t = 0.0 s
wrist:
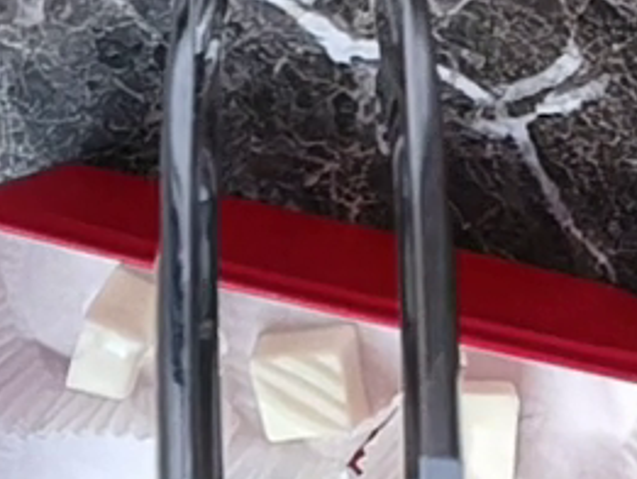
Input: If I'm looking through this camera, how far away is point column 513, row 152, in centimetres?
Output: 19.9 cm.
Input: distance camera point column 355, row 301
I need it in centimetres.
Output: 15.8 cm.
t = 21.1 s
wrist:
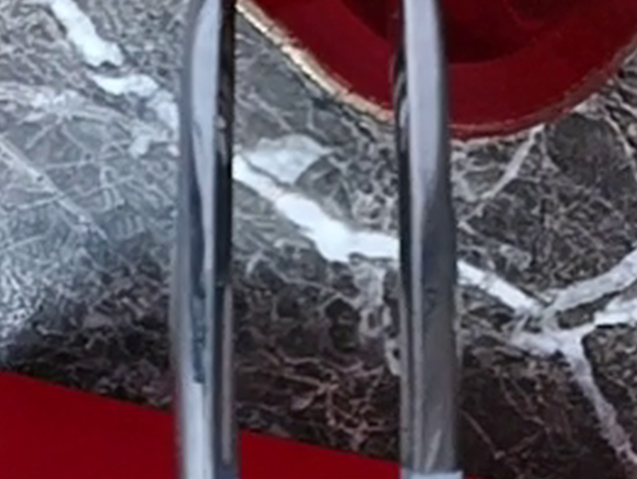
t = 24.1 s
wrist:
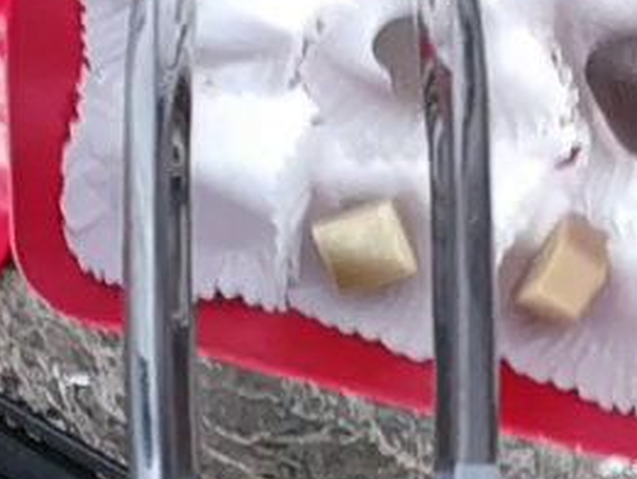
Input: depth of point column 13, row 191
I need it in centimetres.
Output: 20.1 cm.
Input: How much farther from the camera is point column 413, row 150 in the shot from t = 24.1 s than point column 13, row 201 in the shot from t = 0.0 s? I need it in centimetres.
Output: 3.4 cm.
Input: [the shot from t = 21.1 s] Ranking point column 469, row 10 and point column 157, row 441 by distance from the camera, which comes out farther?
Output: Point column 157, row 441.
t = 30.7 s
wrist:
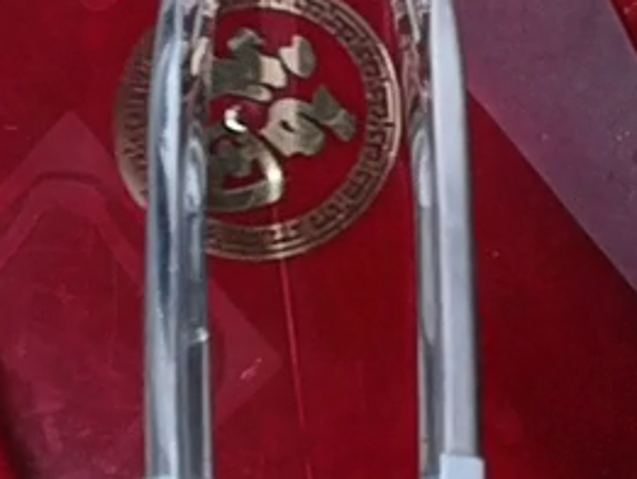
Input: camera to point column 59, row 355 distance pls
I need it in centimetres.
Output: 16.0 cm.
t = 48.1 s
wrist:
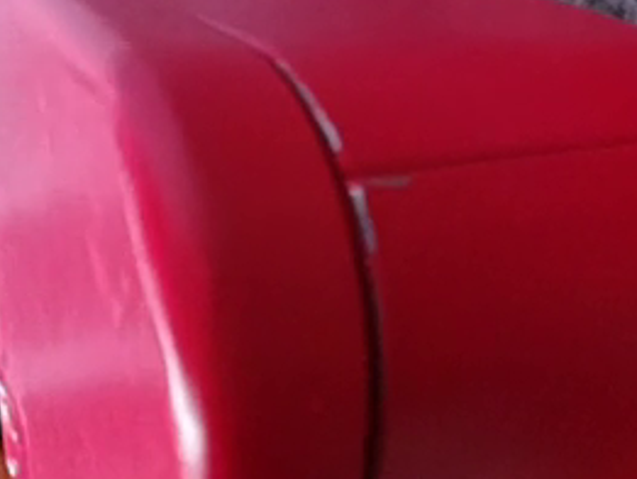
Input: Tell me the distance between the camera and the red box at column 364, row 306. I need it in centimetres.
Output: 5.2 cm.
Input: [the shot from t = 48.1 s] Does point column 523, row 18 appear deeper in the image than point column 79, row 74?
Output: Yes.
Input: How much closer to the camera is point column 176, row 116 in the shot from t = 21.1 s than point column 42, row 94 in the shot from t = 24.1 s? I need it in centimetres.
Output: 6.0 cm.
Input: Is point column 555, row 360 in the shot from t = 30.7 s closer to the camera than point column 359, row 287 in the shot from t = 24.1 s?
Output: Yes.
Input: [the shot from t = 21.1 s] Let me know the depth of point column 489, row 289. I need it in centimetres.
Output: 14.8 cm.
